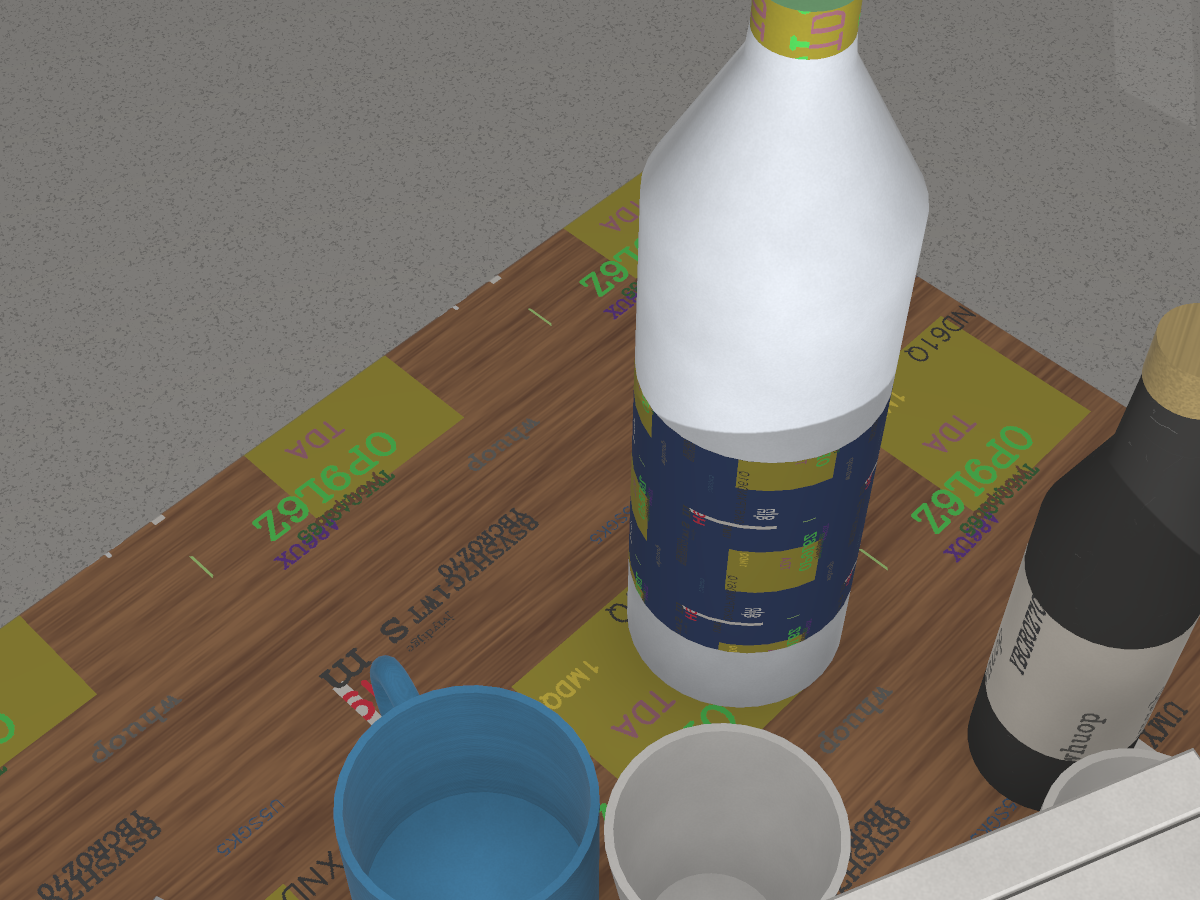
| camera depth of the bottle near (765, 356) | 52.8 cm |
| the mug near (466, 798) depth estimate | 65.8 cm |
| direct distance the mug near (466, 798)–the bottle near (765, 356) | 22.9 cm |
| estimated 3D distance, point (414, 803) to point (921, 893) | 31.7 cm |
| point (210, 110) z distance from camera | 187.4 cm |
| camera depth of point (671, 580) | 63.9 cm |
